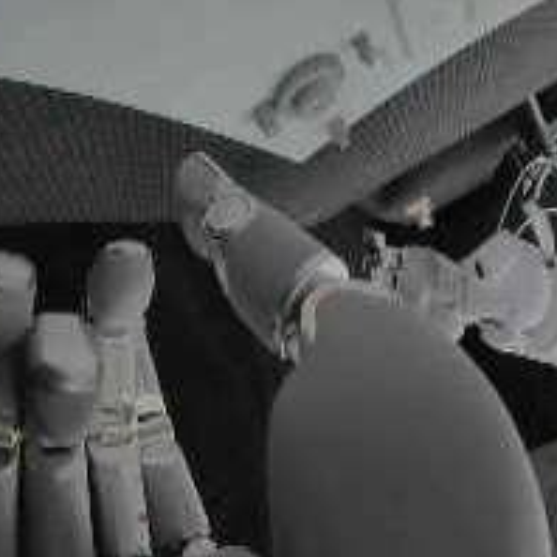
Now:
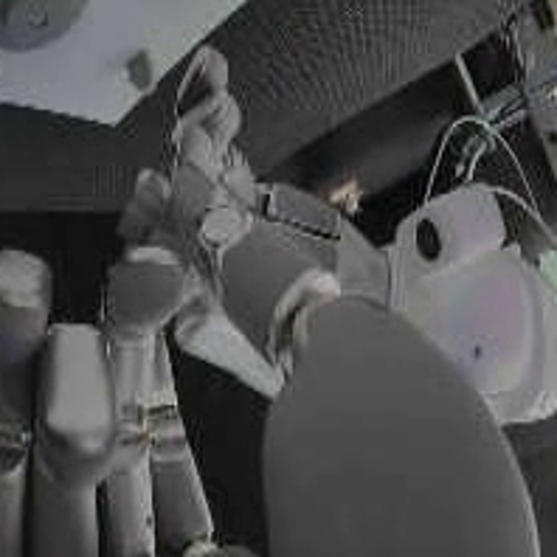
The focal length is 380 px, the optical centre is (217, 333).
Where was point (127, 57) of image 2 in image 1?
[328, 121]
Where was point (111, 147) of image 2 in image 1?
[284, 178]
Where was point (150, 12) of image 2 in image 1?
[353, 95]
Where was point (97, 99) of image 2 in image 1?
[298, 146]
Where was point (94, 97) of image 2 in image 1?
[297, 145]
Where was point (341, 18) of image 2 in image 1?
[456, 88]
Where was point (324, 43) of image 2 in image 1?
[441, 104]
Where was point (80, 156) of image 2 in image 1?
[264, 183]
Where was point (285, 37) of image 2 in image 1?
[418, 104]
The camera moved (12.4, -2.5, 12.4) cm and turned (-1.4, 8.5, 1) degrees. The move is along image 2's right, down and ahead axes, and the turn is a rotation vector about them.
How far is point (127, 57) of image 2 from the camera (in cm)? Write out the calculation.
Same point in image 1: (328, 121)
Lens distortion: too large to triangulate
Estimated depth ≈ 24.9 cm
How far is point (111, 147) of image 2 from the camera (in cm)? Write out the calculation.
Same point in image 1: (284, 178)
Lens distortion: too large to triangulate
Estimated depth ≈ 36.8 cm
